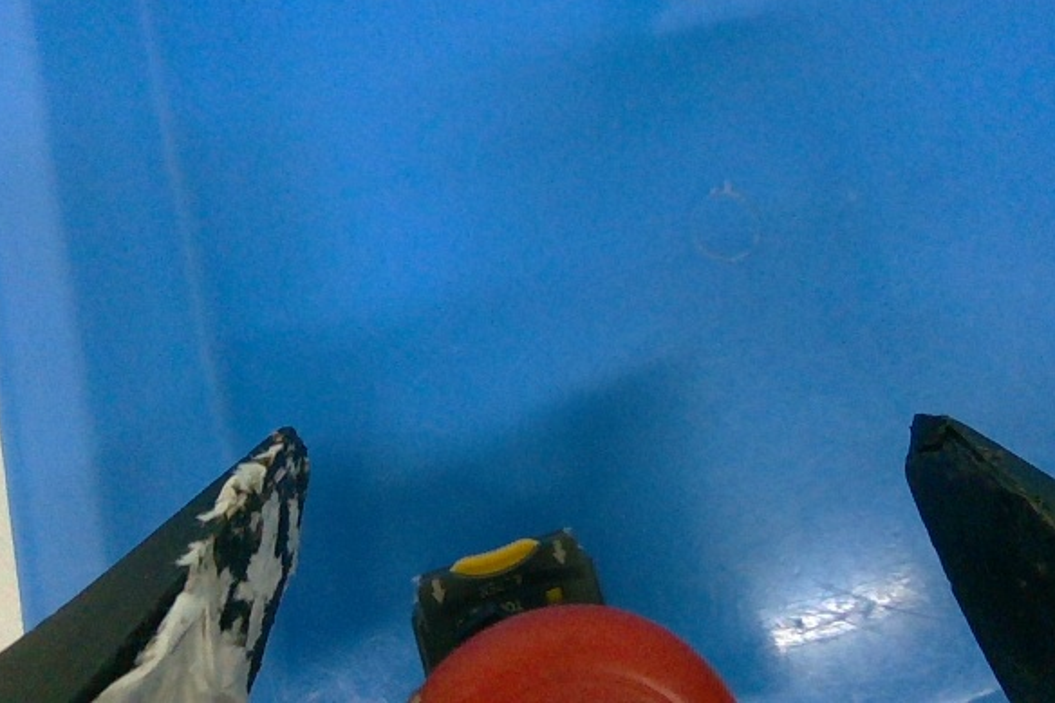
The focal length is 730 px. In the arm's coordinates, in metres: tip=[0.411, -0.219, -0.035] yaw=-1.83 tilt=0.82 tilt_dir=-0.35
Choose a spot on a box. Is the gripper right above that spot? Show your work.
Box: at (407, 196)
Spot straight below the gripper: (572, 473)
Offset right in the picture ≈ -0.034 m
Offset up in the picture ≈ 0.057 m
Picture right, in the arm's axes = (cos(yaw), sin(yaw)) = (cos(-1.83), sin(-1.83)) = (-0.256, -0.967)
Picture up, in the arm's axes = (-sin(yaw), cos(yaw)) = (0.967, -0.256)
Move = offset right * picture right + offset up * picture up = -0.034 * (-0.256, -0.967) + 0.057 * (0.967, -0.256) = (0.064, 0.018) m
New position = tip + move = (0.411, -0.219) + (0.064, 0.018) = (0.475, -0.201) m
Length of the move = sqrt(0.064^2 + 0.018^2) = 0.066 m
Lined up (within 0.02 m)? 0.066 >= 0.02, so no
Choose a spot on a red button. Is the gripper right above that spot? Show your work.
Red button: at (582, 664)
Spot straight below the gripper: (572, 473)
Offset right in the picture ≈ -0.008 m
Offset up in the picture ≈ -0.021 m
Picture right, in the arm's axes = (cos(yaw), sin(yaw)) = (cos(-1.83), sin(-1.83)) = (-0.256, -0.967)
Picture up, in the arm's axes = (-sin(yaw), cos(yaw)) = (0.967, -0.256)
Move = offset right * picture right + offset up * picture up = -0.008 * (-0.256, -0.967) + (-0.021) * (0.967, -0.256) = (-0.018, 0.013) m
New position = tip + move = (0.411, -0.219) + (-0.018, 0.013) = (0.393, -0.206) m
Length of the move = sqrt((-0.018)^2 + 0.013^2) = 0.022 m
Lined up (within 0.02 m)? 0.022 >= 0.02, so no
